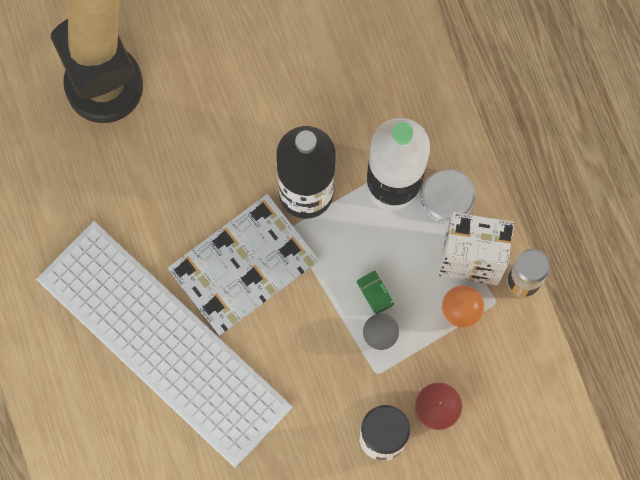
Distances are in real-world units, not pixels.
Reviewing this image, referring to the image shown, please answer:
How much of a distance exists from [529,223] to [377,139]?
3.363 ft

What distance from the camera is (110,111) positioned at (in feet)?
9.874

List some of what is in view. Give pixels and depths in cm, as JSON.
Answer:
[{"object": "can", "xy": [384, 432], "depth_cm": 282.8}, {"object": "keyboard", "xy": [164, 344], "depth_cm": 294.8}]

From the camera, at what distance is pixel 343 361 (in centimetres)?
296.1

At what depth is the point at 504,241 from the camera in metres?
2.839

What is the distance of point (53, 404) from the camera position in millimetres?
2944

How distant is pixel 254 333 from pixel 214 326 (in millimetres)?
64

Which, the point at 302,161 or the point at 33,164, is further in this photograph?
the point at 33,164

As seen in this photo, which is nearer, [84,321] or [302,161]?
[302,161]

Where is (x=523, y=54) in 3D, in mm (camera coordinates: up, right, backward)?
(375, 412, -3818)

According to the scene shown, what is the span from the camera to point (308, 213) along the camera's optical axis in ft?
9.757

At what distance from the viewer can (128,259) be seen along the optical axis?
2980 millimetres

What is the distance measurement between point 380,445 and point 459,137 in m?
0.537

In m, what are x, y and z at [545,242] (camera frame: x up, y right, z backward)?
(-0.005, 0.446, -3.736)

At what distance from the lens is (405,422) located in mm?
2831

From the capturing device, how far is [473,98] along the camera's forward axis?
3.798 metres

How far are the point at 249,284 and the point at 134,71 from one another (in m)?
0.381
